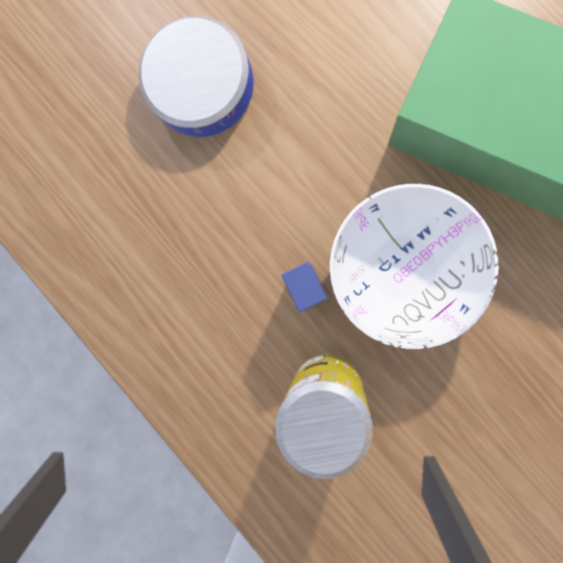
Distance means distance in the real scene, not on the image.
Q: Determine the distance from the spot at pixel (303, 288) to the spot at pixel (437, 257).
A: About 12.1 cm
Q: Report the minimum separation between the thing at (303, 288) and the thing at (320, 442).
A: About 3.7 cm
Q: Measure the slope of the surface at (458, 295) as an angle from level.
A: About 50 deg
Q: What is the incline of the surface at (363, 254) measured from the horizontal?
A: About 37 deg
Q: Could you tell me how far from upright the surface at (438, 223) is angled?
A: About 44 deg
